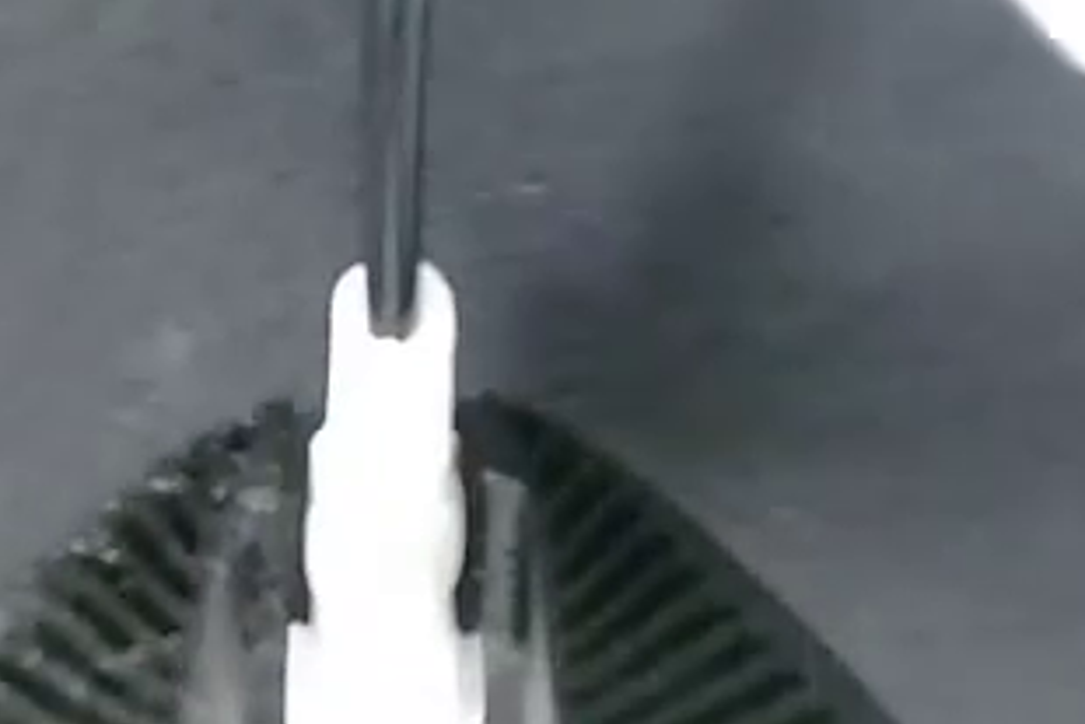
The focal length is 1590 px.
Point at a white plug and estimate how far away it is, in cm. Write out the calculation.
Location: (386, 673)
Edge pixels: (306, 529), (463, 529)
Span in the image = 463 - 306 = 157 px
Actual span ≈ 1.2 cm
Depth = focal length * actual span / span in the image = 1590 * 1.2 / 157 = 12.2 cm
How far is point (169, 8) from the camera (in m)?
0.13
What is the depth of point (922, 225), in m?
0.13
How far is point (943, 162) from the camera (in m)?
0.13
